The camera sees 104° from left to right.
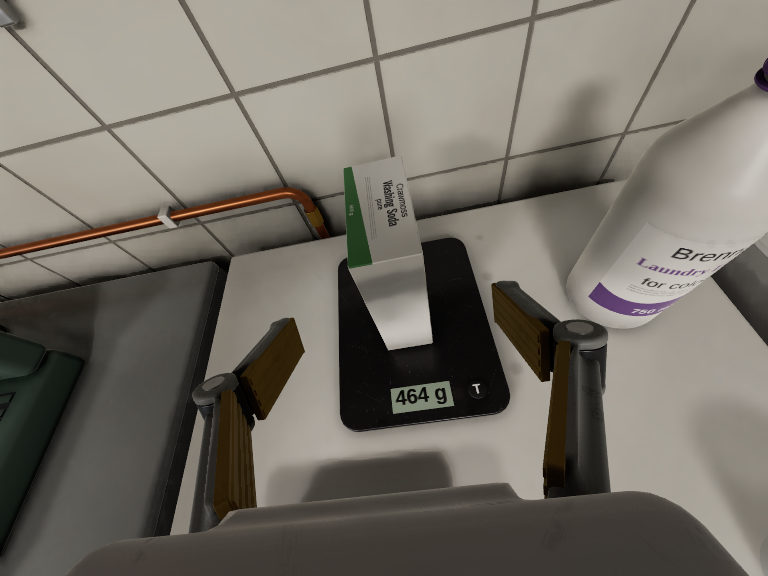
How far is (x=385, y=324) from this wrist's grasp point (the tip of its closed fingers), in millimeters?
106

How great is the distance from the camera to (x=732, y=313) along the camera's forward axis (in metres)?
0.307

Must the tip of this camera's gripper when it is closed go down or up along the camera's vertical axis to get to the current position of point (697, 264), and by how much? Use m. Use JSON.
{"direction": "up", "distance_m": 0.038}

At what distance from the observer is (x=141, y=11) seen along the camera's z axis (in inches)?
10.03

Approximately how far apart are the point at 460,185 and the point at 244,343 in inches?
14.54

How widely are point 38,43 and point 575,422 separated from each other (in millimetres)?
470

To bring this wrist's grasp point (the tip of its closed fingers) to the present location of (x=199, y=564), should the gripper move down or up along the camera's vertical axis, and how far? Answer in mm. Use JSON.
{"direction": "down", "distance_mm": 19}

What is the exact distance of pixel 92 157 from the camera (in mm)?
356

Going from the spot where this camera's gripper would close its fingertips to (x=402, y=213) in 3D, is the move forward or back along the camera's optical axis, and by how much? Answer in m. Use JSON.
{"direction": "forward", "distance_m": 0.044}

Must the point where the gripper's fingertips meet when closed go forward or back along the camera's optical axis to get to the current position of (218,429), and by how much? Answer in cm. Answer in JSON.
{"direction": "back", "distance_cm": 7.2}

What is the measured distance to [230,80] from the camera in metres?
0.303

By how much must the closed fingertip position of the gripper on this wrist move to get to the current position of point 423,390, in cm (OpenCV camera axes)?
(3.5, 8.1, 13.4)

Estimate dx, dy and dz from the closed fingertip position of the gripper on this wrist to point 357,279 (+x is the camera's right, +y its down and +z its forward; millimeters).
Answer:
(-24, -27, 40)

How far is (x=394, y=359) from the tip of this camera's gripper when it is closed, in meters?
0.166

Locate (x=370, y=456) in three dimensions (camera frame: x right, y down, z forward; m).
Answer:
(-0.013, 0.166, 0.299)

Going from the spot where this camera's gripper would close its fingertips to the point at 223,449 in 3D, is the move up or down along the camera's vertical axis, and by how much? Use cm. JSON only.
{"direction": "down", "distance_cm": 2.7}

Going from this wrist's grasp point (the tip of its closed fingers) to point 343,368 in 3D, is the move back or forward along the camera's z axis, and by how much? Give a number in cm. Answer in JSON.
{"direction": "forward", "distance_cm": 16.1}

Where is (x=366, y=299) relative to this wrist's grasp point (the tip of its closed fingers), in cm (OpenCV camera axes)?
(-1.9, -1.3, 6.4)

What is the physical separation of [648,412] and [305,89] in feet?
1.501

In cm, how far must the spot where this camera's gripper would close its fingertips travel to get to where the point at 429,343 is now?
16.7
